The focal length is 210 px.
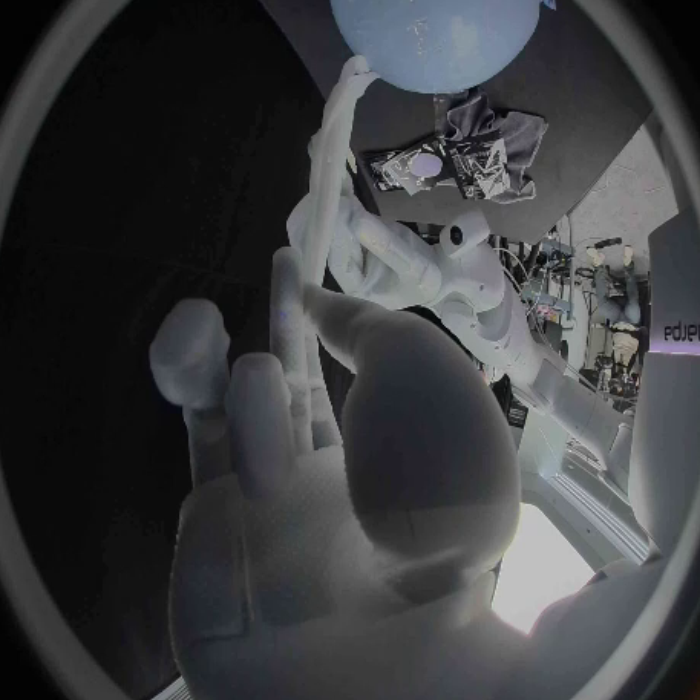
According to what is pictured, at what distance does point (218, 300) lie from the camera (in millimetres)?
494

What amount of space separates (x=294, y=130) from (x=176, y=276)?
59.8 centimetres

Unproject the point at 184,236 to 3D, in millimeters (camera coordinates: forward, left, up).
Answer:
(361, 387, 215)

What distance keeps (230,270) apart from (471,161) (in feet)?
2.13

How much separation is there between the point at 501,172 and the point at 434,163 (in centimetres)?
16.4

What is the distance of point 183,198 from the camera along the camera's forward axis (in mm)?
331

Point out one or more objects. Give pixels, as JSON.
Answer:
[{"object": "balloon", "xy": [432, 31]}, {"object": "mask", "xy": [339, 121]}]

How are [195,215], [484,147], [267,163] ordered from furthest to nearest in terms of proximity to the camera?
1. [267,163]
2. [195,215]
3. [484,147]

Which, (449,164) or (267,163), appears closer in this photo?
(449,164)

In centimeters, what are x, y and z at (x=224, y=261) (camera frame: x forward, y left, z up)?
(48.6, 34.6, 19.8)

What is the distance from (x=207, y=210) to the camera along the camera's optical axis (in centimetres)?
40.0

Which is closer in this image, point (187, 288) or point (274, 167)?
point (187, 288)

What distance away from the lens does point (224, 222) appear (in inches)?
17.92

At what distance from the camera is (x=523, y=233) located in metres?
0.51

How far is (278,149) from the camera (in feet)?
1.79

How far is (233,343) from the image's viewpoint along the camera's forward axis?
0.56 m

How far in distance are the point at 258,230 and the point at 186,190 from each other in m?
0.26

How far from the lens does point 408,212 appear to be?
661 millimetres
